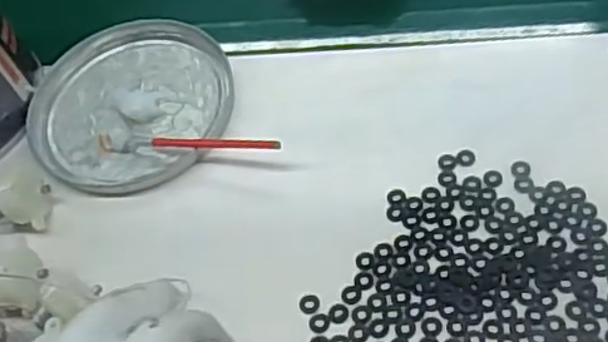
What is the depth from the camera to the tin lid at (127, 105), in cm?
47.7
